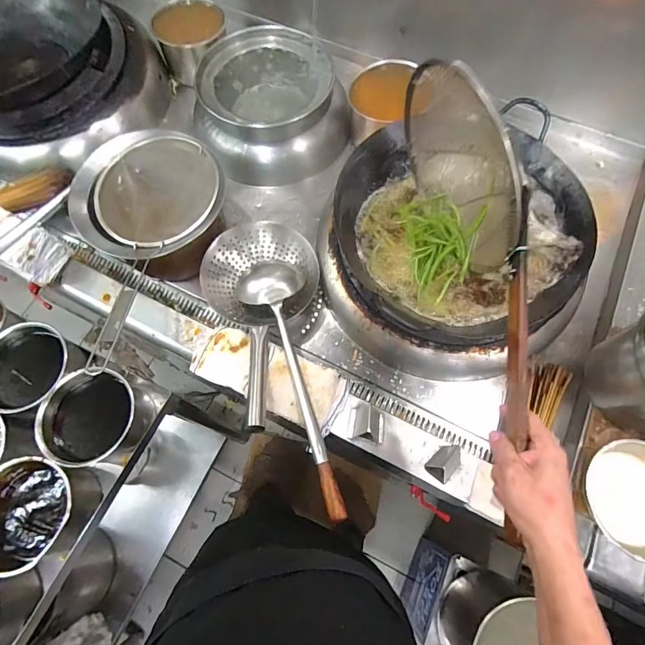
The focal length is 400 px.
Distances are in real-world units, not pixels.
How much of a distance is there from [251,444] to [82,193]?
967 mm

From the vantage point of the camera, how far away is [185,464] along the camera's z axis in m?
1.186

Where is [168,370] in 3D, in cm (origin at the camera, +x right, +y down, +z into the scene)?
(-58.6, 18.3, 150.4)

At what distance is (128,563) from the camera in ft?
3.493

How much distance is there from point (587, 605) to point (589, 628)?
16 millimetres

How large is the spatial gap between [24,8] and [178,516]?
4.507 ft

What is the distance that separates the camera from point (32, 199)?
2.797 ft

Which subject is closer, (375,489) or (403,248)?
(403,248)

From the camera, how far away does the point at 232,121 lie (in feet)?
3.042

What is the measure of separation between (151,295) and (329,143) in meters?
0.556

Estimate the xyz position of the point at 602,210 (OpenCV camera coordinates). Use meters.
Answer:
(0.662, -0.265, 0.935)

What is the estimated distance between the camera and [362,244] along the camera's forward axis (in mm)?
702

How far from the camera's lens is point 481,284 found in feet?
2.230

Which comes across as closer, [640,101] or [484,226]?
[484,226]

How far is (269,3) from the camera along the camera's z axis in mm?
1270

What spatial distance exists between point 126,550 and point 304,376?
828mm

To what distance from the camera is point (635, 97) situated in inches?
35.13

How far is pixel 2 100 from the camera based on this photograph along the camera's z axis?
2.841 feet

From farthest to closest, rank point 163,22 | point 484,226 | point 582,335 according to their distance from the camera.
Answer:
1. point 163,22
2. point 582,335
3. point 484,226

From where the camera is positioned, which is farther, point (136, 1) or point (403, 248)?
point (136, 1)

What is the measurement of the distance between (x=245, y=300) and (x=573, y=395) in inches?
26.01

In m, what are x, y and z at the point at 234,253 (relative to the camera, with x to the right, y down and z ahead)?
(-0.184, -0.146, 0.831)

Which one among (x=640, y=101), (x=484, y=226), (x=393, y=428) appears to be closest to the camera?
(x=484, y=226)
